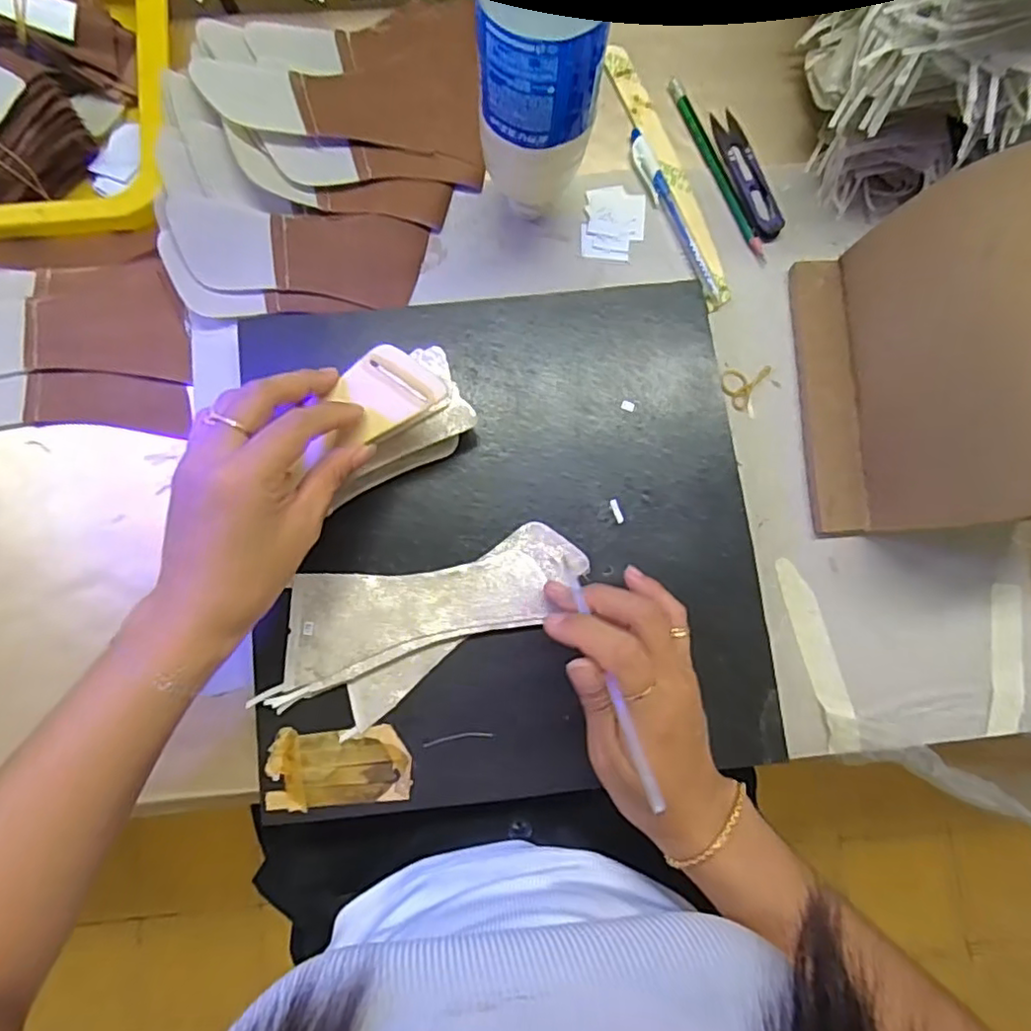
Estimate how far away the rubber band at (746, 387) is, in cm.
42.0
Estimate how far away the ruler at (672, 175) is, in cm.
43.6
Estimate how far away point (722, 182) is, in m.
0.432
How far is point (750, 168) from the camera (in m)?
0.433
